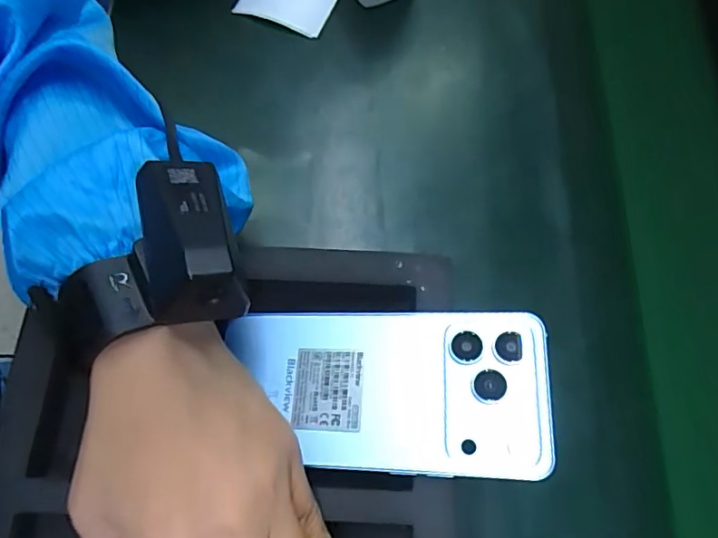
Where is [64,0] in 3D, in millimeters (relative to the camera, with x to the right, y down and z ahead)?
(-152, -139, 268)

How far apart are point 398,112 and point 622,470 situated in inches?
11.46

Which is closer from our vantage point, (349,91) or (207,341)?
(207,341)

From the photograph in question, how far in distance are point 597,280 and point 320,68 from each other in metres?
0.267

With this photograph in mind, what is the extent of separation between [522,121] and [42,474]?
1.235 feet

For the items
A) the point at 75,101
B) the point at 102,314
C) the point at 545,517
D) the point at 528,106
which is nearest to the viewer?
the point at 102,314

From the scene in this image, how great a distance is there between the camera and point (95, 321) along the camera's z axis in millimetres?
203

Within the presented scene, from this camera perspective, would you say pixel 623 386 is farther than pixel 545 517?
Yes

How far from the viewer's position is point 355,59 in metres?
0.417

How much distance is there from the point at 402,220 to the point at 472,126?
104 mm

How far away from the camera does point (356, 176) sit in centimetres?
37.7

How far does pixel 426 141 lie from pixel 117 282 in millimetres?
262

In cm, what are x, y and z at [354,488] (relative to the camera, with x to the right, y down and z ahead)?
(-0.2, 10.3, 24.5)

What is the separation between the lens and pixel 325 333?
271 mm

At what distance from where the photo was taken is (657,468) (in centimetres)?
32.9

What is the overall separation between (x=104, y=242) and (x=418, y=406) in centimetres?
15.9

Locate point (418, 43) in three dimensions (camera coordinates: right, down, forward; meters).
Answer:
(0.048, -0.181, 0.417)

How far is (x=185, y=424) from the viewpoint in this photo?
8.01 inches

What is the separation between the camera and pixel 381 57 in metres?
0.418

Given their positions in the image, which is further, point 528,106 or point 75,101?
point 528,106

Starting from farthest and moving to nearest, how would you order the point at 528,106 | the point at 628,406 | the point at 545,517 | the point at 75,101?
the point at 528,106
the point at 628,406
the point at 545,517
the point at 75,101

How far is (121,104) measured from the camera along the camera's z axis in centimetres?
26.1

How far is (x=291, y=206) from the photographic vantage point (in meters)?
0.361
